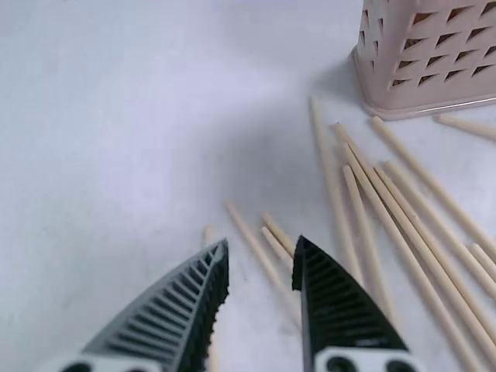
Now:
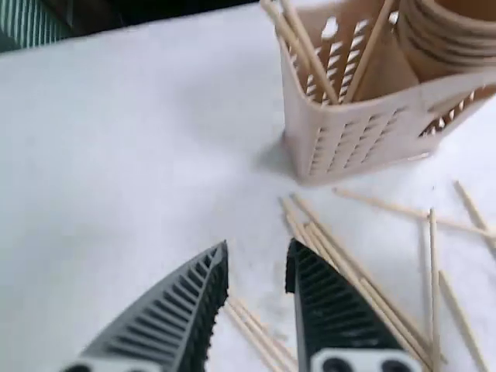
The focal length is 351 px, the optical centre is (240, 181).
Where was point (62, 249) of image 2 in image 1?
[51, 154]
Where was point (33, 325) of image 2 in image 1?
out of view
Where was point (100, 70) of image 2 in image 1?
out of view
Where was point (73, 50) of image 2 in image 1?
out of view
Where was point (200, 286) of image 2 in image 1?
on the gripper
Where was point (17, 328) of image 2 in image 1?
out of view
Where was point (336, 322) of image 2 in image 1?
on the gripper
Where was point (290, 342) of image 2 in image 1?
hidden
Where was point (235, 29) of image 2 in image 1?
out of view
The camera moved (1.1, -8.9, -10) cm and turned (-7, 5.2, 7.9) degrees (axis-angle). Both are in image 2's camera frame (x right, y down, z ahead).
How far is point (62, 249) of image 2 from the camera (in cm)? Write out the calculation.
In image 1: (51, 154)
Lens distortion: small
With the camera's turn undone = (51, 154) rotated by (7, -5.2, -7.9) degrees = (0, 138)
Shift in y = 138 - 249 = -111 px
Pixels from centre = 138 - 181 = -43 px
Depth = (focal length * move down - pixels from centre * move ahead) / shift = (351 * (-8.9) - (-43) * (-10)) / (-111) = (-3123.9 - 430) / (-111) = -3553.9 / (-111) = 32.0 cm
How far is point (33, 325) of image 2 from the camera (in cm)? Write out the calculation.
In image 1: out of view, so can't triangulate
Depth by eye: about 31.2 cm
